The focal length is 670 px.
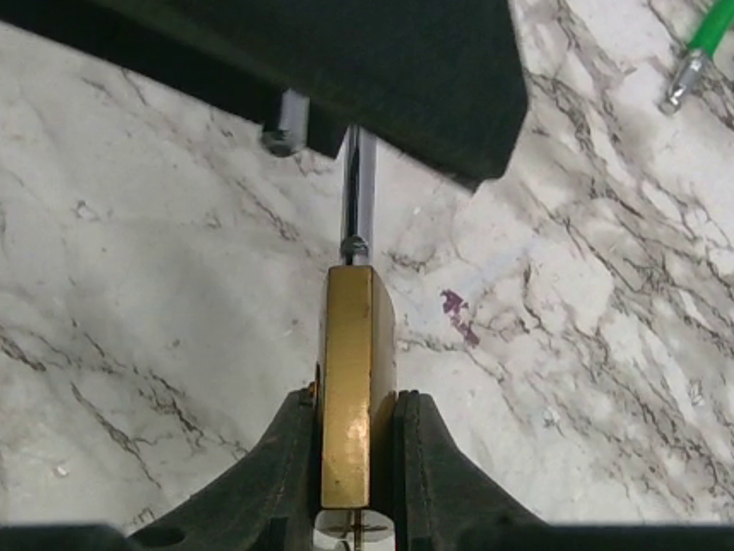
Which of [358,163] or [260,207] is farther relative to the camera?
[260,207]

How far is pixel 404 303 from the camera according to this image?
0.265m

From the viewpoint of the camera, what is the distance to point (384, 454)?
0.117 m

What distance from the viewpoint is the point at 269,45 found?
0.222 ft

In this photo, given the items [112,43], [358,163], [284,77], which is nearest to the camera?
[284,77]

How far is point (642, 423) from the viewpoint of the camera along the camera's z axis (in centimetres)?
27.2

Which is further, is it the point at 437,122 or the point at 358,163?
the point at 358,163

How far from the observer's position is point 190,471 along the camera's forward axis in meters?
0.238

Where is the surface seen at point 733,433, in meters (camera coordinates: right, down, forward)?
(0.159, 0.068, 0.278)

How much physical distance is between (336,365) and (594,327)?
0.614 ft

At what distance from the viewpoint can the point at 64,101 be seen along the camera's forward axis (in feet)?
0.848

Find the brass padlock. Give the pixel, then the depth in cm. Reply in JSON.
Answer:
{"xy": [355, 370], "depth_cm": 11.8}

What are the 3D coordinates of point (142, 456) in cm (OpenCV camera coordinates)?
(-7.9, 6.4, 23.7)

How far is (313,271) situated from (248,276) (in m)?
0.025

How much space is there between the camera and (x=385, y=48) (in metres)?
0.076

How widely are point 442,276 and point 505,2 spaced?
0.190 metres

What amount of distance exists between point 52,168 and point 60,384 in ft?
0.259

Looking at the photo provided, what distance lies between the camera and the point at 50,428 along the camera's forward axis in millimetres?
234
